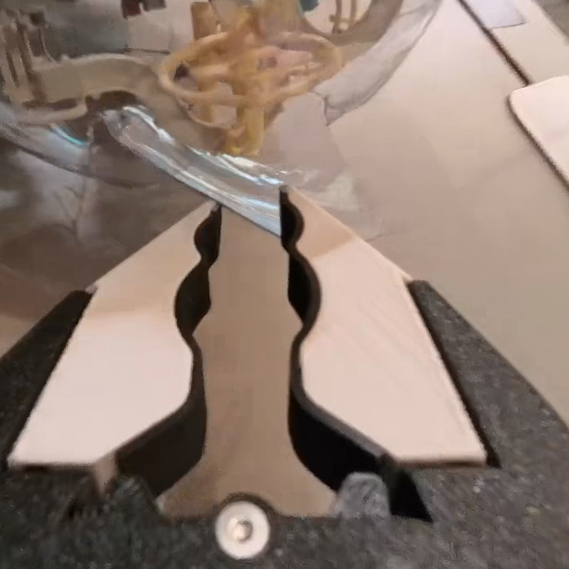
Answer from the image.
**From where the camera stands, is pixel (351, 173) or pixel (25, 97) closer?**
Pixel (25, 97)

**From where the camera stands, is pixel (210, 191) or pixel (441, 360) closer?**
Pixel (441, 360)

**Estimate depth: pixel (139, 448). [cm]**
6.6 cm

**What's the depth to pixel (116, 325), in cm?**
8.5 cm

